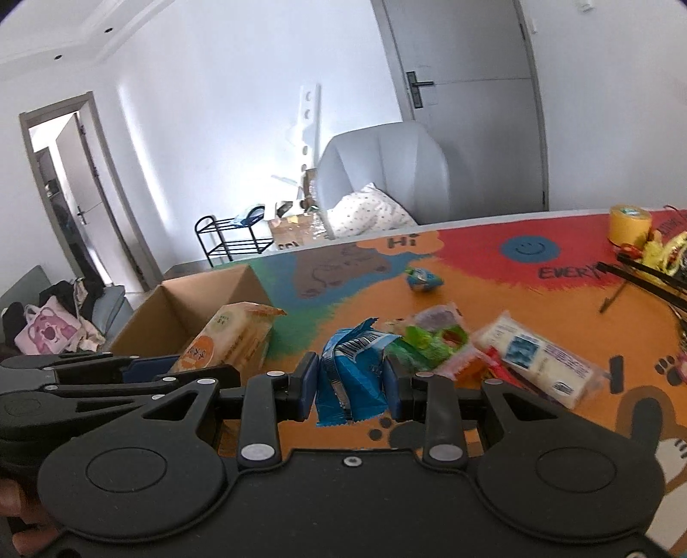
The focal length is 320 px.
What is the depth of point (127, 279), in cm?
271.1
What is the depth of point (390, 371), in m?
0.11
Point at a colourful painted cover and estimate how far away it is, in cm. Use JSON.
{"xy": [493, 275], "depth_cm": 41.0}
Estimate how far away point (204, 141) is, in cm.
205.9
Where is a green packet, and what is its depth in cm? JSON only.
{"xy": [424, 343], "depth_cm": 29.8}
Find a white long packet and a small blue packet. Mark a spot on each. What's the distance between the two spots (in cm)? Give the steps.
White long packet: pixel (541, 360), depth ~ 24.0 cm
Small blue packet: pixel (422, 278), depth ~ 39.9 cm
Difference in the image plane ~ 10.6 cm
Depth difference = 39.9 - 24.0 = 15.9 cm
Total distance = sqrt(difference in the image plane**2 + depth difference**2) = sqrt(10.6**2 + 15.9**2) = 19.1 cm
